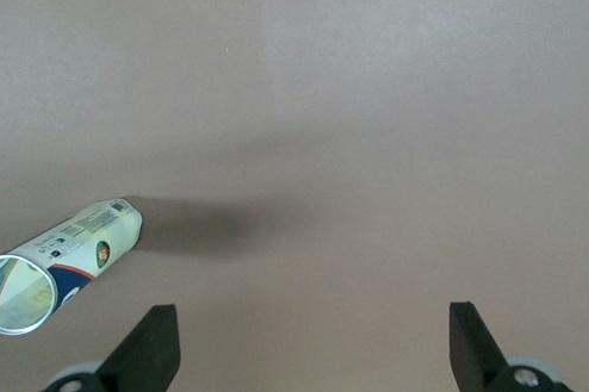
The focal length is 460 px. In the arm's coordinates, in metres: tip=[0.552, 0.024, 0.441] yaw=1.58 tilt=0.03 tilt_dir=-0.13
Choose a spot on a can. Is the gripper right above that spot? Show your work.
Can: at (50, 266)
Spot straight below the gripper: (334, 140)
Error right in the picture ~ -0.259 m
Error up in the picture ~ -0.087 m
Picture right, in the arm's axes = (cos(yaw), sin(yaw)) = (cos(1.58), sin(1.58)) = (-0.009, 1.000)
Picture up, in the arm's axes = (-sin(yaw), cos(yaw)) = (-1.000, -0.009)
Move = error right * picture right + error up * picture up = -0.259 * (-0.009, 1.000) + (-0.087) * (-1.000, -0.009) = (0.089, -0.258) m
Goal = tip + move = (0.552, 0.024) + (0.089, -0.258) = (0.641, -0.234) m
Distance to move = sqrt(0.089**2 + (-0.258)**2) = 0.273 m
Lined up (within 0.02 m)? 0.273 >= 0.02, so no
